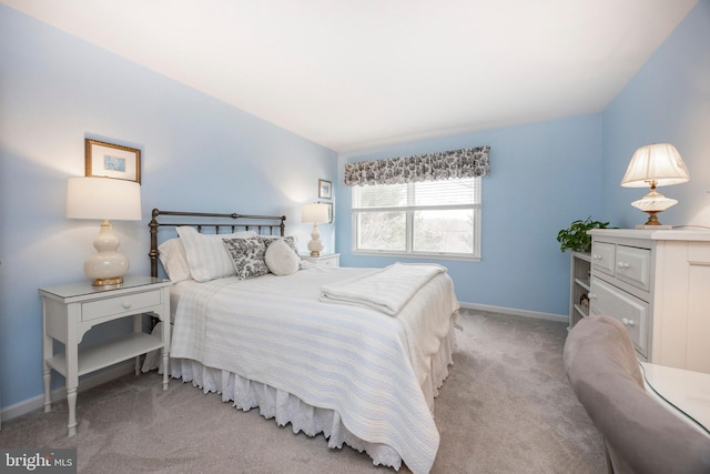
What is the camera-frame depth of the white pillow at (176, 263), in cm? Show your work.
Edge pixels: (168, 239), (178, 282)
Physical size across the view ≈ 36.9 cm
Size in pixels = √((178 - 168)² + (282 - 239)²) = 44 px
Focal length ≈ 290 px
Distance from the camera = focal length · physical size / size in pixels = 290 · 36.9 / 44 = 243.2 cm
